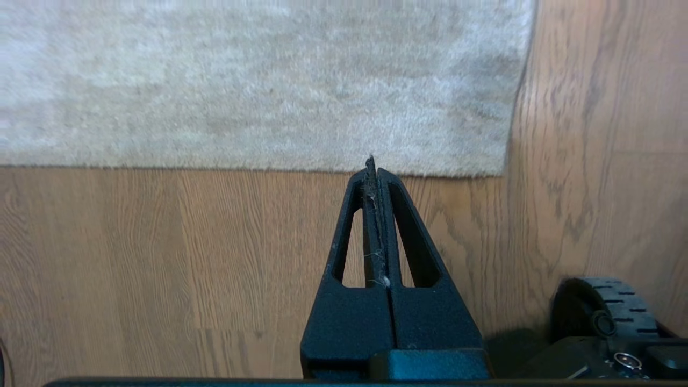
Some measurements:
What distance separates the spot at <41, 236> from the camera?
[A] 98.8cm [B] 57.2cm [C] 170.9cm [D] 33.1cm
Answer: B
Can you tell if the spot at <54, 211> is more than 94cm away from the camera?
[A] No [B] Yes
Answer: A
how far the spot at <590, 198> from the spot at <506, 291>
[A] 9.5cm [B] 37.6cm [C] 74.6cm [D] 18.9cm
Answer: D
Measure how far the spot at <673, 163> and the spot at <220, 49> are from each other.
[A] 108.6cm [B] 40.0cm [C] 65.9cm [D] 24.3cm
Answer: C
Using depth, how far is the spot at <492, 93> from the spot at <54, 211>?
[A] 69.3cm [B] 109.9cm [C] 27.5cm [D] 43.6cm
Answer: A
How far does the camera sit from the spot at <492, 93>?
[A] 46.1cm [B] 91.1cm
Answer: A
